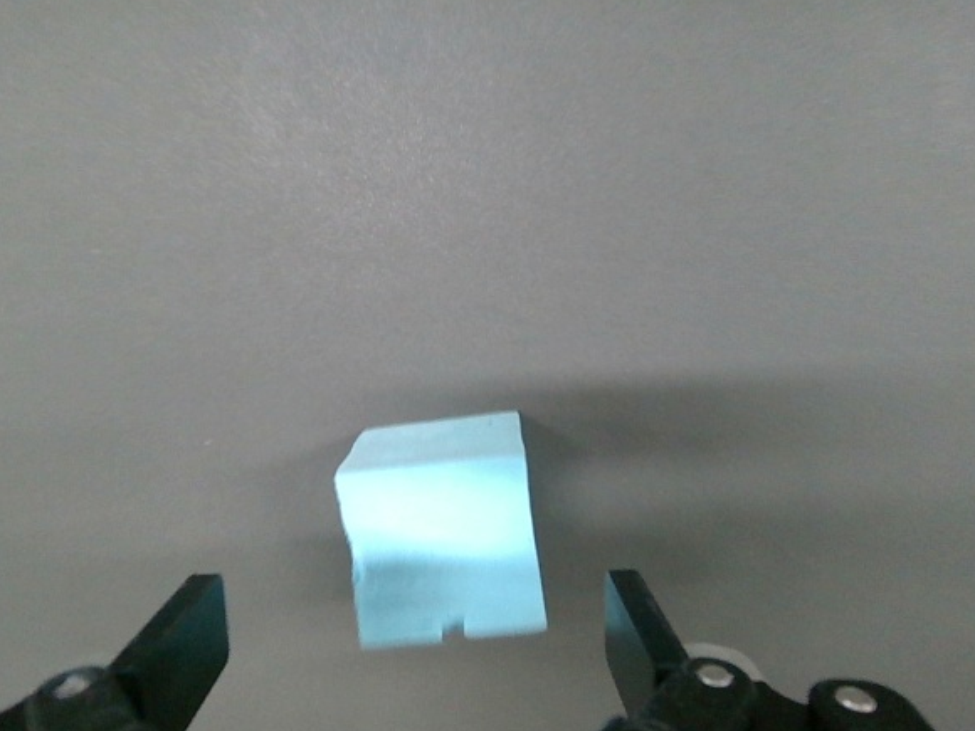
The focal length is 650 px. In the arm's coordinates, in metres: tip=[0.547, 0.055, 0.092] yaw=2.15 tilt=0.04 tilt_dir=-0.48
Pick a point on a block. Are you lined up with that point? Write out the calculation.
Block: pixel (432, 494)
Going straight down, the gripper lands at: (430, 555)
Gap right in the image ≈ 0.000 m
Gap up in the image ≈ 0.019 m
Image right, in the arm's axes = (cos(yaw), sin(yaw)) = (cos(2.15), sin(2.15)) = (-0.547, 0.837)
Image up, in the arm's axes = (-sin(yaw), cos(yaw)) = (-0.837, -0.547)
Move = gap right × image right + gap up × image up = 0.000 × (-0.547, 0.837) + 0.019 × (-0.837, -0.547) = (-0.016, -0.010) m
Goal = tip + move = (0.547, 0.055) + (-0.016, -0.010) = (0.531, 0.045) m
Length of the move = √((-0.016)² + (-0.010)²) = 0.019 m
Lined up (within 0.02 m)? 0.019 < 0.02, so yes
